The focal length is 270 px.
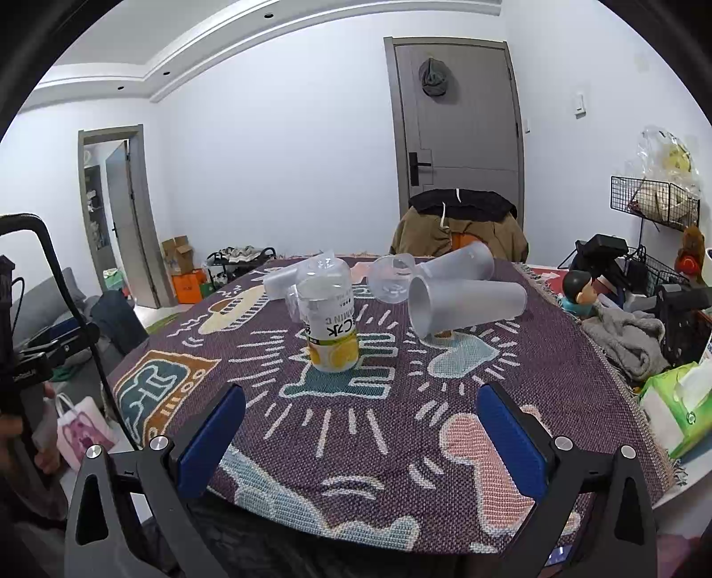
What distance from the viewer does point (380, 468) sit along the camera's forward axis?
0.206m

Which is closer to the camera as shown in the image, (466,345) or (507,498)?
(507,498)

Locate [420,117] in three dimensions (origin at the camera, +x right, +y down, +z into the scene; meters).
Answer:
(0.409, -1.276, 1.503)

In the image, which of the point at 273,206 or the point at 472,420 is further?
the point at 273,206

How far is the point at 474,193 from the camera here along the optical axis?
1116 mm

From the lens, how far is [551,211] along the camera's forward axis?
1177 mm

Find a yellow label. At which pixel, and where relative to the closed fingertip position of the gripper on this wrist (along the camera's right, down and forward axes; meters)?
(329, 316), offset (-0.034, -0.025, 0.167)

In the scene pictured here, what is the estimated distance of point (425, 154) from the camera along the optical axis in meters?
1.625

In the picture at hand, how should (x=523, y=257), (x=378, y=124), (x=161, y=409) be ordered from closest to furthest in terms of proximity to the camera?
1. (x=161, y=409)
2. (x=523, y=257)
3. (x=378, y=124)

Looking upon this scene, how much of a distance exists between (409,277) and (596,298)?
0.351 meters

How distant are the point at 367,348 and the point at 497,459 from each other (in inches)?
9.03

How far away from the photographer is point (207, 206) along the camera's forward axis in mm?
2156

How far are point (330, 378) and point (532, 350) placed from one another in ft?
0.907

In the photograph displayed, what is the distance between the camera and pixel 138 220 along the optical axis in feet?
7.067

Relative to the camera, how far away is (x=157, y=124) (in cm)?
179.2

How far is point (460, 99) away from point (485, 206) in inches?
39.95

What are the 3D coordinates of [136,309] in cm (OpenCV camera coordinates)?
(-287.4, 4.4, 265.7)

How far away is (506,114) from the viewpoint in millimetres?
1336

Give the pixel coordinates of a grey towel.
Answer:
[632,334]
